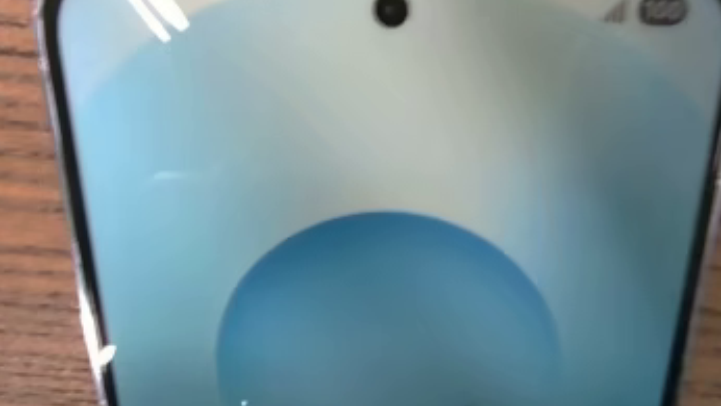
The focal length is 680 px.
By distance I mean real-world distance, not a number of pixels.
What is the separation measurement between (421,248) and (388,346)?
0.013 m

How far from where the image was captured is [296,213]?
7.7 centimetres

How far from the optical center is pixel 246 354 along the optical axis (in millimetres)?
82

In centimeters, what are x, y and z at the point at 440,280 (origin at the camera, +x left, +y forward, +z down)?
(-0.9, 7.8, 0.9)

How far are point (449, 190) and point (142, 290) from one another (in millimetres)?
38

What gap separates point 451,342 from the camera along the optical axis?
8.0 cm

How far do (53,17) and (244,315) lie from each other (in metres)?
0.038

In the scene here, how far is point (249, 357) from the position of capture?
82 millimetres

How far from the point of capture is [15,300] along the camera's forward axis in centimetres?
9.0

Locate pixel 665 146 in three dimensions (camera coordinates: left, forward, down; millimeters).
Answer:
(-34, 74, -6)

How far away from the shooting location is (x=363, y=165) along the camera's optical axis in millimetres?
75

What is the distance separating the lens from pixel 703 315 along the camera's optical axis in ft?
0.281

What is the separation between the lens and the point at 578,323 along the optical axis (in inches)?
3.12

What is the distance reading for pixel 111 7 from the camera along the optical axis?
0.073 metres

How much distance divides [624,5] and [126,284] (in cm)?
6.4

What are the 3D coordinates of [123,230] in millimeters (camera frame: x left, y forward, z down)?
(27, 79, 3)
